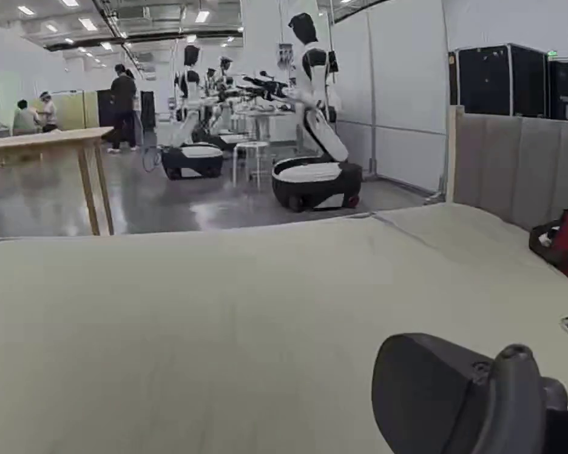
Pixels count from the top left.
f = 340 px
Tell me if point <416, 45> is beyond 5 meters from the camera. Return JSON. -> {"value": false}
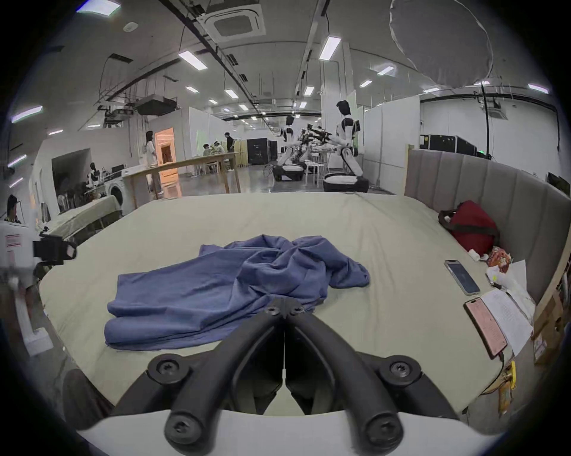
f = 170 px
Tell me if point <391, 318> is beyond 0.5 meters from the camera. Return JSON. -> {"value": false}
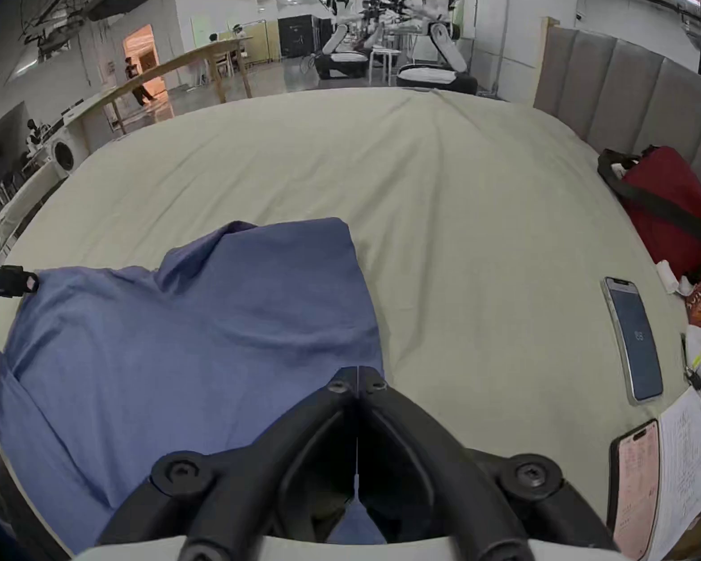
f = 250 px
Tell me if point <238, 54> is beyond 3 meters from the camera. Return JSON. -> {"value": false}
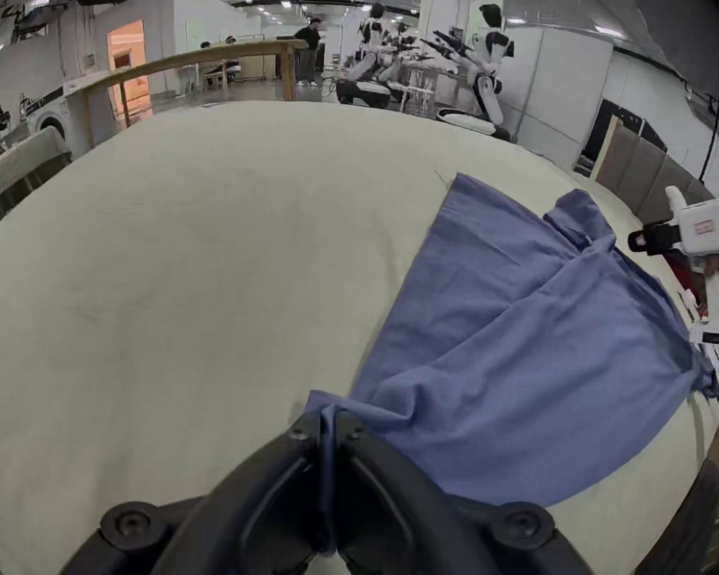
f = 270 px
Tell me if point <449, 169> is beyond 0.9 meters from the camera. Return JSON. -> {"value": false}
